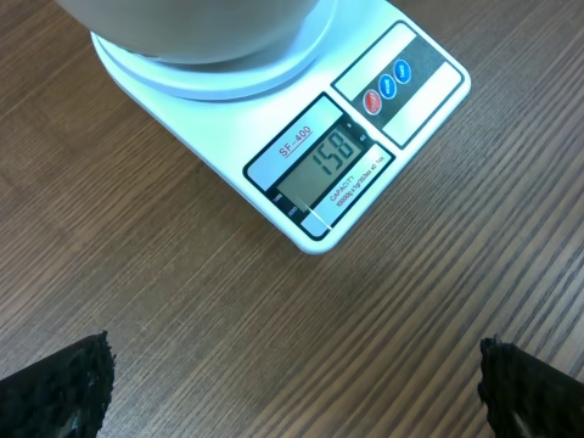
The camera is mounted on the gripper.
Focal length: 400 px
[request] Fingertips to the display seen at 335,152: how far, in meters? Answer in JSON.
[reply] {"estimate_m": 0.14}
[request] Distance, please: fingertips to the scale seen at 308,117. Report lengths in meters. Answer in JSON.
[reply] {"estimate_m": 0.15}
